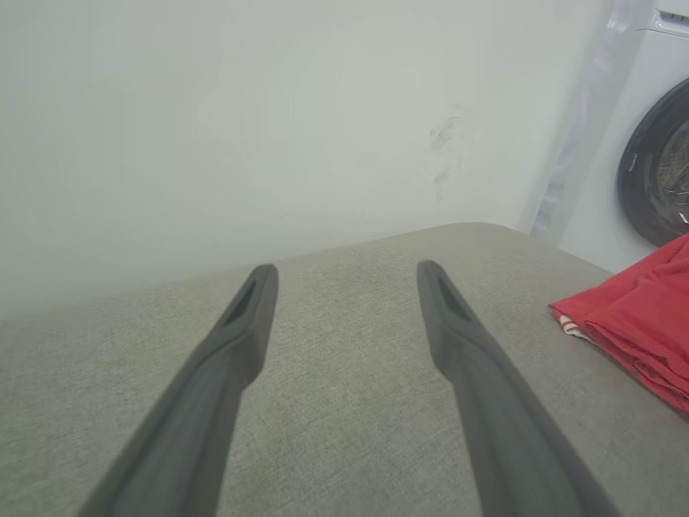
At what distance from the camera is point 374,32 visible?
0.530 meters

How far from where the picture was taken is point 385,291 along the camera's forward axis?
350 mm

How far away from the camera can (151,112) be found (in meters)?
0.425

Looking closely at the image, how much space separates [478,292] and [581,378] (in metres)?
0.121

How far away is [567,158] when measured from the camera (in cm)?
96.2

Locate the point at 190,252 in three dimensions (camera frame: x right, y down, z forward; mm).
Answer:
(-224, -10, 528)

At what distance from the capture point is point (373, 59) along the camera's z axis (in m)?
0.549

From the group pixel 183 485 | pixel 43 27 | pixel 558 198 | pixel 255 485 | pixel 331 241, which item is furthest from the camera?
pixel 558 198

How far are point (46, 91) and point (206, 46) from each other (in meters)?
0.176

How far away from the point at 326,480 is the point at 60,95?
1.484 ft

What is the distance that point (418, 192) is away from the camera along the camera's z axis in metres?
0.737

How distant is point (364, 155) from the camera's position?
0.619 m

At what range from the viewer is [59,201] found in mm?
417

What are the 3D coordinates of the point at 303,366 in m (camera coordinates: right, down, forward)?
(-0.029, 0.076, 0.254)

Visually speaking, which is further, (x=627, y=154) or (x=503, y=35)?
(x=627, y=154)

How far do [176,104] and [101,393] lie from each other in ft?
1.149

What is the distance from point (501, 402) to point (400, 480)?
15.4 cm

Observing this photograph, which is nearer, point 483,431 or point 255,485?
point 483,431

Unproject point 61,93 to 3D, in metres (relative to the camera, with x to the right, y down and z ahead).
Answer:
(-0.300, -0.175, 0.374)

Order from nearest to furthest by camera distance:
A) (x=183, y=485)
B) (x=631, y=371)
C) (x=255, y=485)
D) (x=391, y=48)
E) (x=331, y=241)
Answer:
(x=183, y=485) → (x=255, y=485) → (x=631, y=371) → (x=391, y=48) → (x=331, y=241)

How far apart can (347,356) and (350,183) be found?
421mm

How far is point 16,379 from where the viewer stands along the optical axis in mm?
232

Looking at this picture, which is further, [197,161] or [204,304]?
[197,161]
